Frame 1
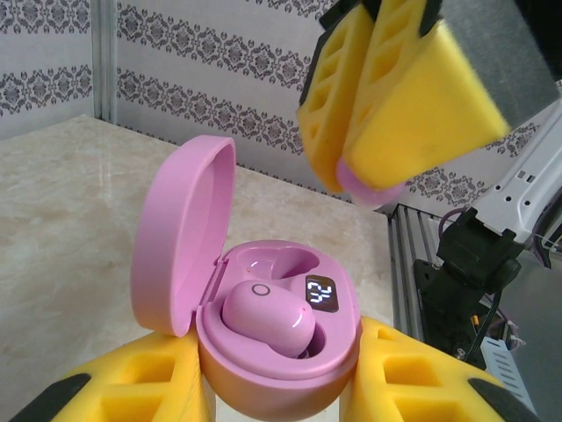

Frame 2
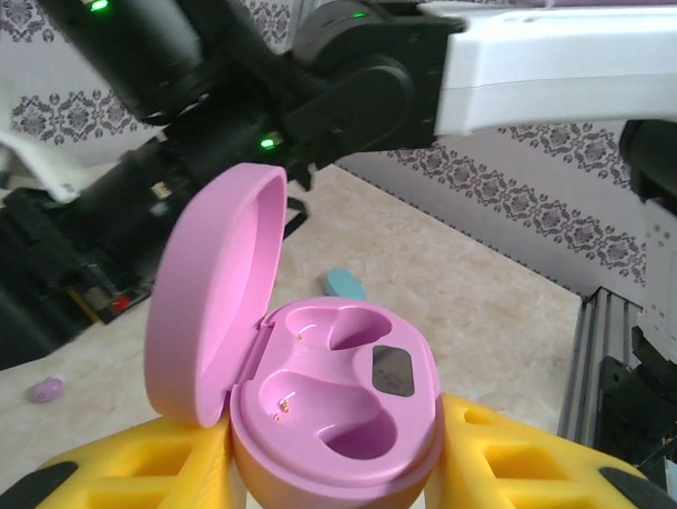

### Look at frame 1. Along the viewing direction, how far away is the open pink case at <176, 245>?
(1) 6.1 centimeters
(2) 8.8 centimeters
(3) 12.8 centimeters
(1) 6.1 centimeters

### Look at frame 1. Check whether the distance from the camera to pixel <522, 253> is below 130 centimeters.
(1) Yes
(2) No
(1) Yes

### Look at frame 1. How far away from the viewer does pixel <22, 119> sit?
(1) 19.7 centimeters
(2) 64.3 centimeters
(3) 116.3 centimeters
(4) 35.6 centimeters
(2) 64.3 centimeters

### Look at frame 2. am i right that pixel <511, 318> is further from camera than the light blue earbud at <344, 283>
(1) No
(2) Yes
(2) Yes

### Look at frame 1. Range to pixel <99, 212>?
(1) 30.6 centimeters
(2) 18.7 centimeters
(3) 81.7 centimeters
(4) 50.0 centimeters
(4) 50.0 centimeters

